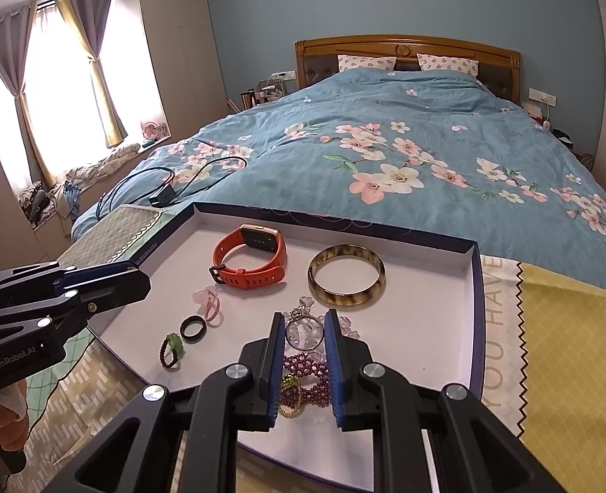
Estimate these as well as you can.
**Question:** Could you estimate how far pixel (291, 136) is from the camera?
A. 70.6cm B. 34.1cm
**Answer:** A. 70.6cm

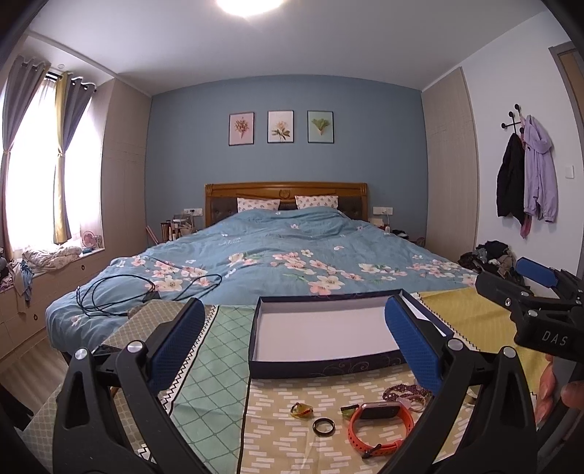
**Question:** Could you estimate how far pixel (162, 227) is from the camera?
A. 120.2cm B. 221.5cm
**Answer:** B. 221.5cm

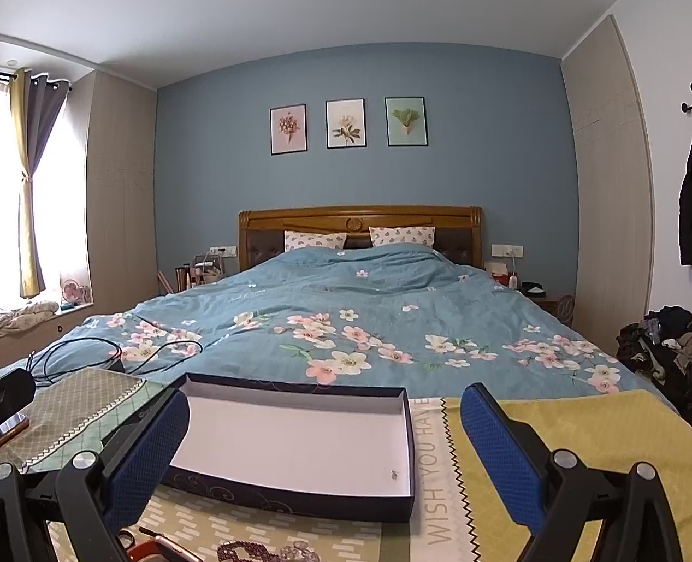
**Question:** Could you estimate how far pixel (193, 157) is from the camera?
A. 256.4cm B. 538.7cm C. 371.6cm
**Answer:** A. 256.4cm

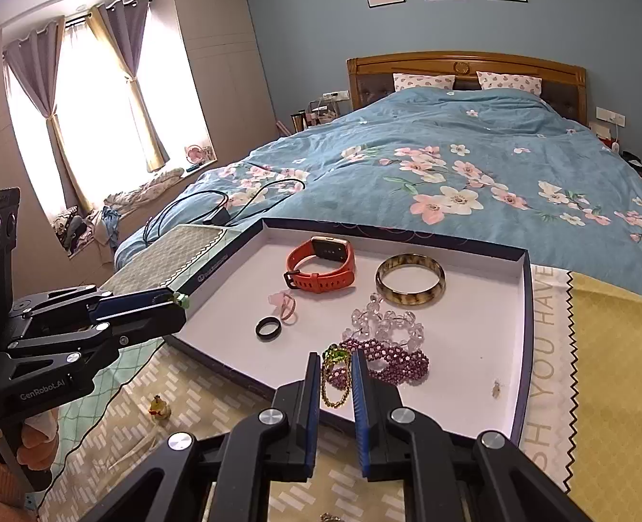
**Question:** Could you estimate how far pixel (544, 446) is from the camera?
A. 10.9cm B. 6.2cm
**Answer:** A. 10.9cm

